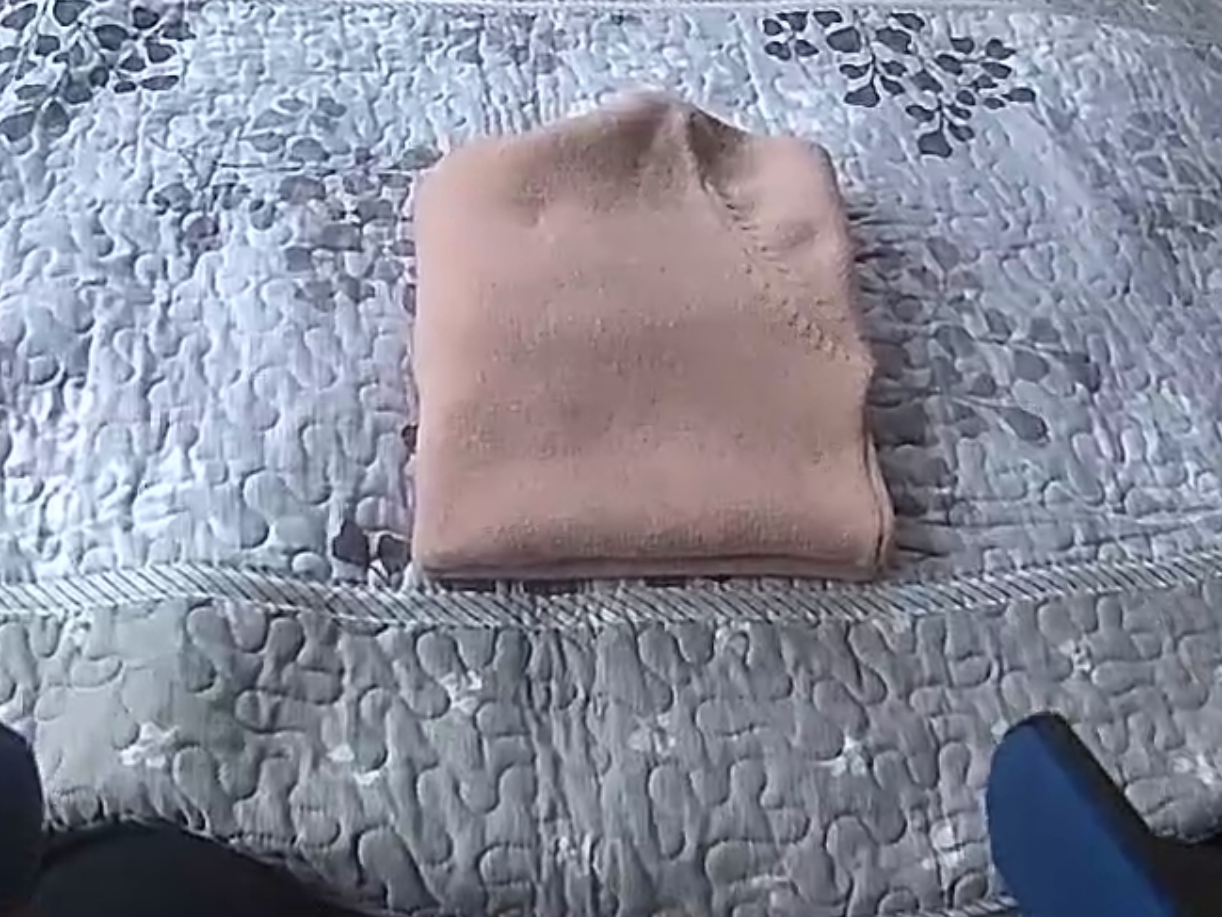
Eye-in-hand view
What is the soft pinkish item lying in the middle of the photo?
It is a neatly folded piece of knitted clothing, such as a sweater.
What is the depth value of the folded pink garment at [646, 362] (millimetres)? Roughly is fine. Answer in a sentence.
The camera's distance to the folded pink garment at [646, 362] comes out to 549 mm.
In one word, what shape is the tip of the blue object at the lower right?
Rounded
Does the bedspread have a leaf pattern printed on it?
Yes, it does.
